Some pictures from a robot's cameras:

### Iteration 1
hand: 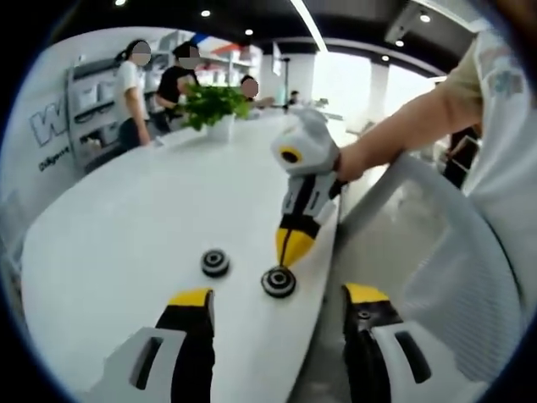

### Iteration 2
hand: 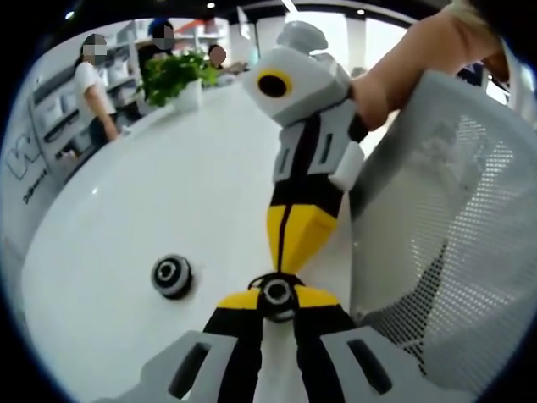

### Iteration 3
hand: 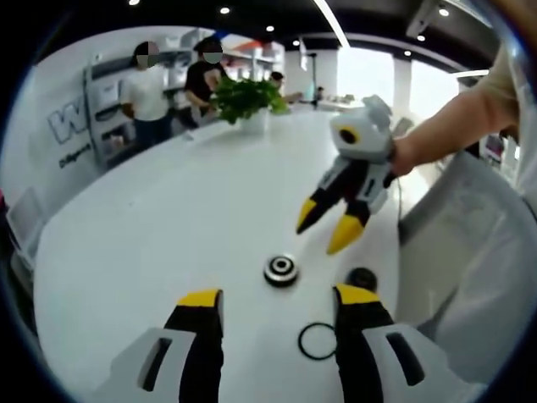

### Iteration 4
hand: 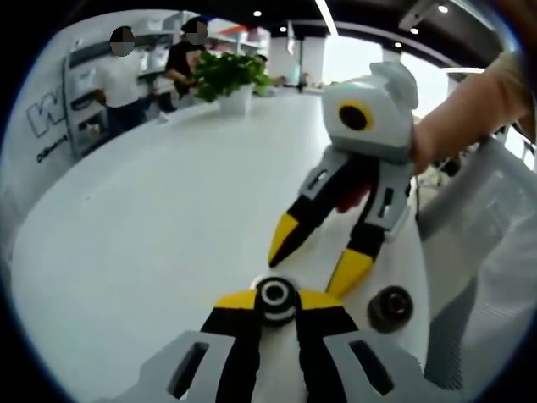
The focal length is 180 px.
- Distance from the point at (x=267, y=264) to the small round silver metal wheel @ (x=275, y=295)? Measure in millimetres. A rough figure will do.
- about 44mm
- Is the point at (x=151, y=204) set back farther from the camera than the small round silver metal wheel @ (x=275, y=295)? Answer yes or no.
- yes
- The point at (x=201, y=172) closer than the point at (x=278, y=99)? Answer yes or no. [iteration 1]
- yes
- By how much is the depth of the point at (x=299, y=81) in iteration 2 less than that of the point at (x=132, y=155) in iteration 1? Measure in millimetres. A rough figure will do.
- 657mm
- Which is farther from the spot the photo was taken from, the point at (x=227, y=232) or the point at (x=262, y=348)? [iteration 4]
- the point at (x=227, y=232)
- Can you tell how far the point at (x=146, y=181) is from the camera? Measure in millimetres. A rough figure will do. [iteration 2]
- about 291mm
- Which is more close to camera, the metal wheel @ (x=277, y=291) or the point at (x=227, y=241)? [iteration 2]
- the metal wheel @ (x=277, y=291)
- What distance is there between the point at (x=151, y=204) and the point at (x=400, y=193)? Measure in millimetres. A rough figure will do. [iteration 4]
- about 302mm
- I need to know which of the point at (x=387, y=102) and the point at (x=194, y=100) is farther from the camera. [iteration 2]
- the point at (x=194, y=100)
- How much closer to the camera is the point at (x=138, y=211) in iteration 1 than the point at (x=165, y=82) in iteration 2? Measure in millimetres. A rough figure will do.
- 143mm
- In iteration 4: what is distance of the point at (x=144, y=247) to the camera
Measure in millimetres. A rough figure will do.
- about 172mm
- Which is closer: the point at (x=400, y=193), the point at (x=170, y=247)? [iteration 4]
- the point at (x=400, y=193)
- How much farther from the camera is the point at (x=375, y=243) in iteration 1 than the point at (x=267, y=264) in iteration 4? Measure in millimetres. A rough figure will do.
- 79mm
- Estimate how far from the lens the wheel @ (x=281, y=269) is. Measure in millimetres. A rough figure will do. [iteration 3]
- about 201mm
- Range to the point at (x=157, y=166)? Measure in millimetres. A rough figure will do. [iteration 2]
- about 325mm
